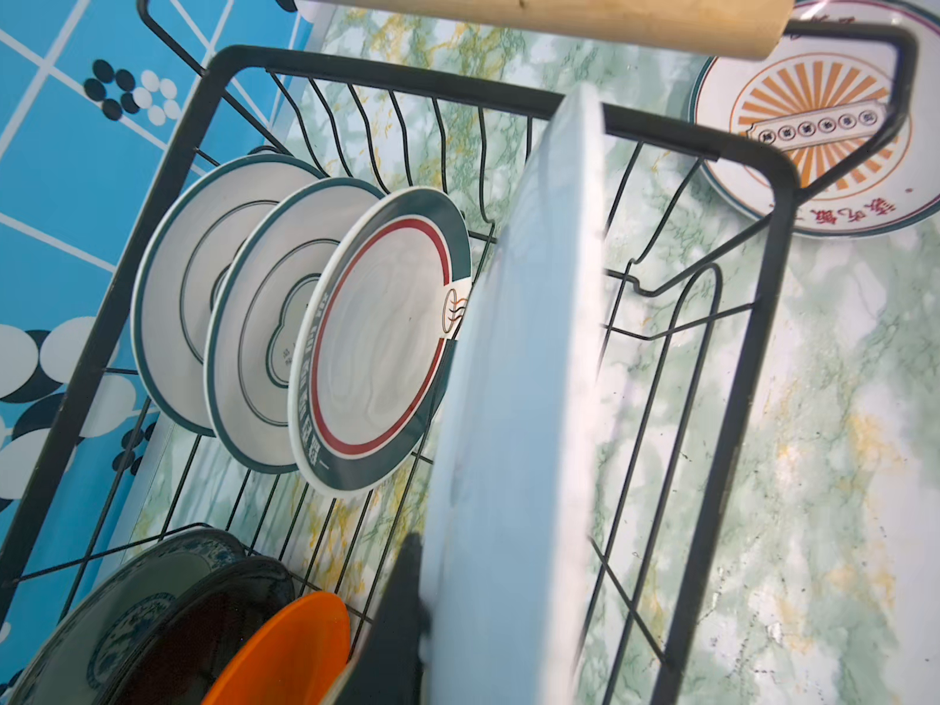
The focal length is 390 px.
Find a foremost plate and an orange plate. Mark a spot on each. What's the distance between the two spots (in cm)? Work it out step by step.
Foremost plate: at (375, 343), depth ≈ 24.0 cm
Orange plate: at (285, 669), depth ≈ 25.5 cm
Difference in the image plane ≈ 20.7 cm
Depth difference = 25.5 − 24.0 = 1.5 cm
Distance = √(difference in the image plane² + depth difference²) = √(20.7² + 1.5²) = 20.8 cm
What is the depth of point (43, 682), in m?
0.215
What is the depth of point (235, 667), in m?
0.205
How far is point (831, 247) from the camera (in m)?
0.282
